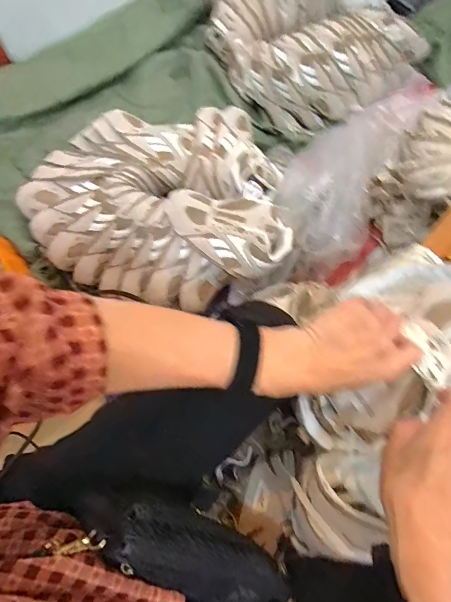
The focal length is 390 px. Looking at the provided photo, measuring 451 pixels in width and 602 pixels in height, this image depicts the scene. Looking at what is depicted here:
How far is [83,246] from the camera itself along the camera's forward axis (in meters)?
0.766

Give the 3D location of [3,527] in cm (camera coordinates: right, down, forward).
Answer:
(-18.7, 19.1, 32.5)

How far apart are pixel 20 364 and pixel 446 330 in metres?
0.364

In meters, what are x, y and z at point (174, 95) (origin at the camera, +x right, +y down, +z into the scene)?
(-0.131, -0.528, 0.994)

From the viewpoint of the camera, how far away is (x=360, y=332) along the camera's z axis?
306 millimetres

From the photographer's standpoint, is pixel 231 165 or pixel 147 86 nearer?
pixel 231 165

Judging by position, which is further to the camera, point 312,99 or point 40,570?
point 312,99

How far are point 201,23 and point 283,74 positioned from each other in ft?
1.039

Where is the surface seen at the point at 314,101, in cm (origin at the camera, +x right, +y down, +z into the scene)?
(21.3, -47.6, 91.9)

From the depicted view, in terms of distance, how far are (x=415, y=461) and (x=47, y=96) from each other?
41.89 inches

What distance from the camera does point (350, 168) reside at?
2.766 ft

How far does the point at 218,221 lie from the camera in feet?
2.332

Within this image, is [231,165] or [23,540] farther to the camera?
[231,165]

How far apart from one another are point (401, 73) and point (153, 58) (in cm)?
62.5

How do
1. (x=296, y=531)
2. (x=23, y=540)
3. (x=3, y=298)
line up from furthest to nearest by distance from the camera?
(x=296, y=531) → (x=23, y=540) → (x=3, y=298)

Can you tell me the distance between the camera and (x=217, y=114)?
2.728ft

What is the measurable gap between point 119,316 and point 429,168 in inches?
23.24

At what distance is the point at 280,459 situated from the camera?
0.516 meters

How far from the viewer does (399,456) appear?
0.301m

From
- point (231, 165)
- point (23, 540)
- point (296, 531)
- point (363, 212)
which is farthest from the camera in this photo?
point (363, 212)

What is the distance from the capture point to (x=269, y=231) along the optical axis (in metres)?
0.705

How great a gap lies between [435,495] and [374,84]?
95.7cm

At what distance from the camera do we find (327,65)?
87.4 centimetres
